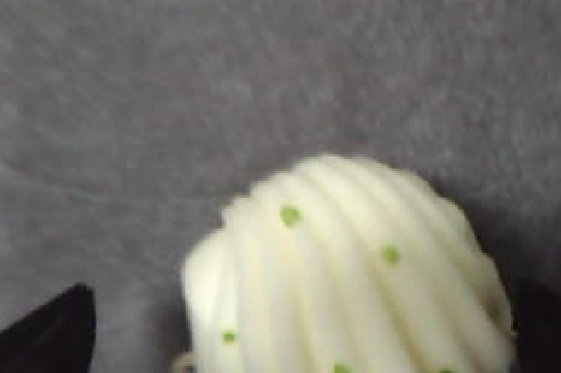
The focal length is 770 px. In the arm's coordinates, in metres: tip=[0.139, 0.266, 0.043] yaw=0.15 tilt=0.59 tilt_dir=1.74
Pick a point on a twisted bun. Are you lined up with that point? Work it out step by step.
Twisted bun: pixel (342, 358)
Going straight down, the gripper lands at: (310, 309)
Error right in the picture ≈ 0.005 m
Error up in the picture ≈ -0.007 m
Picture right, in the arm's axes = (cos(yaw), sin(yaw)) = (cos(0.15), sin(0.15)) = (0.989, 0.149)
Picture up, in the arm's axes = (-sin(yaw), cos(yaw)) = (-0.149, 0.989)
Move = error right * picture right + error up * picture up = 0.005 * (0.989, 0.149) + (-0.007) * (-0.149, 0.989) = (0.006, -0.006) m
Target = tip + move = (0.139, 0.266) + (0.006, -0.006) = (0.145, 0.260) m
Length of the move = sqrt(0.006^2 + (-0.006)^2) = 0.008 m
Lined up (within 0.02 m)? 0.008 < 0.02, so yes
